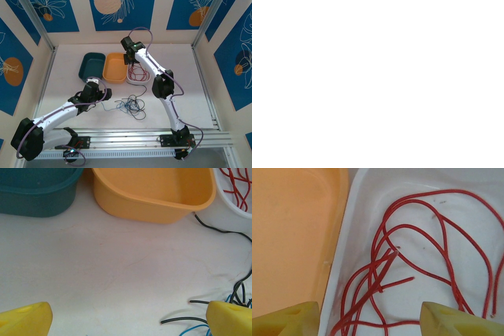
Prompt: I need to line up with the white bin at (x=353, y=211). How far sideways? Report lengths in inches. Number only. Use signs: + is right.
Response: -0.4

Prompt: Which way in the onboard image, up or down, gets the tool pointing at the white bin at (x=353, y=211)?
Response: up

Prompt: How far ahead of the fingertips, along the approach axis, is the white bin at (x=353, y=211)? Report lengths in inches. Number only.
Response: 2.1

